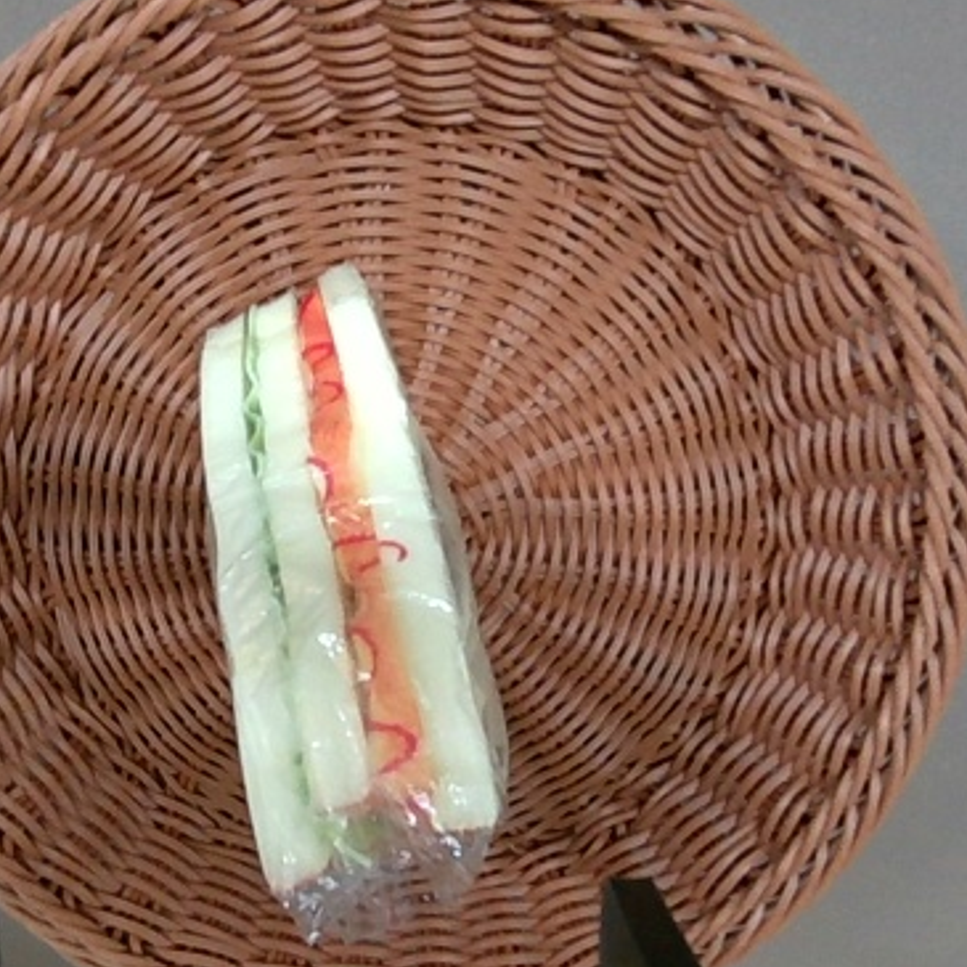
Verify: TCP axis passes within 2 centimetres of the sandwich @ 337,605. No.
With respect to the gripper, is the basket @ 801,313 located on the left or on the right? right
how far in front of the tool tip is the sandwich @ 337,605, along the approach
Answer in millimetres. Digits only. 55
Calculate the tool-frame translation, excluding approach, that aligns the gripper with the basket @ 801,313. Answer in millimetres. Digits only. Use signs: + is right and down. [120, -99]
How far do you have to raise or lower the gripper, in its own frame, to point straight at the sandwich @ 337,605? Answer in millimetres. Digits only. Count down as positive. -35
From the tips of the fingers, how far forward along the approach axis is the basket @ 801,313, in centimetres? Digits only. 11.5
